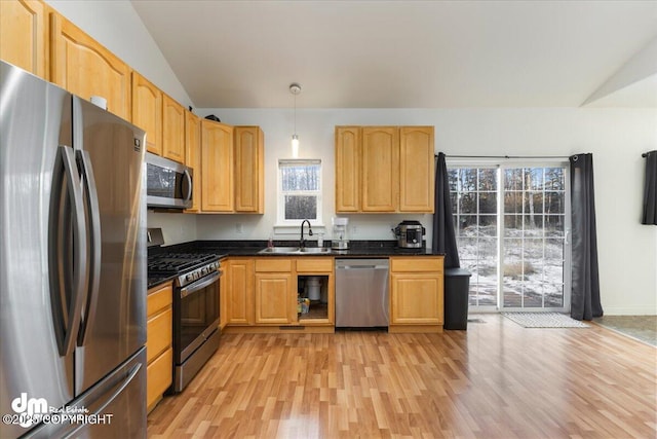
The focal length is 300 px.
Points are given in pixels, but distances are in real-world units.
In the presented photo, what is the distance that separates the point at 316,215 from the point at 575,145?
3.59 m

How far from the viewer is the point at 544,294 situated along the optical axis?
13.5ft

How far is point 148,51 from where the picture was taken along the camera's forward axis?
2945mm

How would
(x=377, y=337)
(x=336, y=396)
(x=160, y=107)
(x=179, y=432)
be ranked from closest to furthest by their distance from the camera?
(x=179, y=432)
(x=336, y=396)
(x=160, y=107)
(x=377, y=337)

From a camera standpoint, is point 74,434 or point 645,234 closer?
point 74,434

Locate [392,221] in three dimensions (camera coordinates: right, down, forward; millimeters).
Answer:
(862, 28, 4047)

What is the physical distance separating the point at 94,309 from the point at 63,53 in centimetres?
137

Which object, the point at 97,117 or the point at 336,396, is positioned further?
the point at 336,396

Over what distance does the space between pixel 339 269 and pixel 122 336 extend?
2283 mm

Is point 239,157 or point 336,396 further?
point 239,157

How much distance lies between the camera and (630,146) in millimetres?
3986

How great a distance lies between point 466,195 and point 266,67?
301 cm

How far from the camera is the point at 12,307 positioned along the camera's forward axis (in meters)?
0.86

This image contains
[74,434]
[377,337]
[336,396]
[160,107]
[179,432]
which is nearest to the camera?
[74,434]

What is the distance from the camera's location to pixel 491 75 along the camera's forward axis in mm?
3488

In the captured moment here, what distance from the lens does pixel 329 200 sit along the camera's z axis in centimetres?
405

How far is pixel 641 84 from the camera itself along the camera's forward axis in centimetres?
331

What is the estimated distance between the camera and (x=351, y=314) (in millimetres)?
3408

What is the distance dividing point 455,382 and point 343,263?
1532 millimetres

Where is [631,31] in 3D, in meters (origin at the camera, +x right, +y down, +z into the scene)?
(2.98, -1.84, 2.96)

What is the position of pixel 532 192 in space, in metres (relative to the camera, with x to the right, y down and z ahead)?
(2.78, -0.36, 4.10)

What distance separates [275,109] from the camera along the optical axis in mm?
4023

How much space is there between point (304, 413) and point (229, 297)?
168 centimetres
